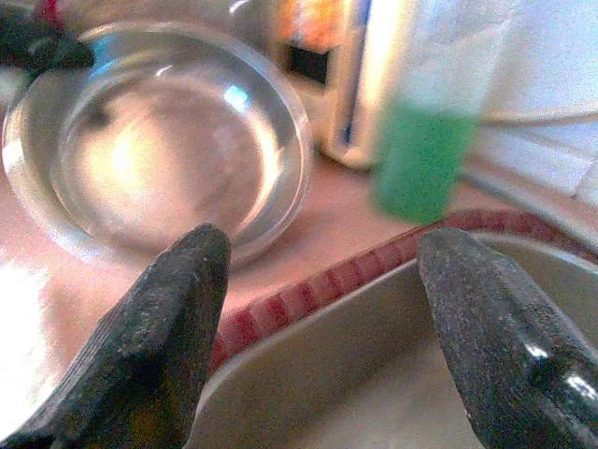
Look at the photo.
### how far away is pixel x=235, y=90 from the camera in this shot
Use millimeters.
264mm

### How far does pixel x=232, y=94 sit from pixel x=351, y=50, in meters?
0.096m

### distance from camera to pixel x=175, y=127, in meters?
0.256m

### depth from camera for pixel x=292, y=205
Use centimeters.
23.5cm

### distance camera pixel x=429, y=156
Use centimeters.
24.7cm

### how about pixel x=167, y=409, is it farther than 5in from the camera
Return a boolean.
False

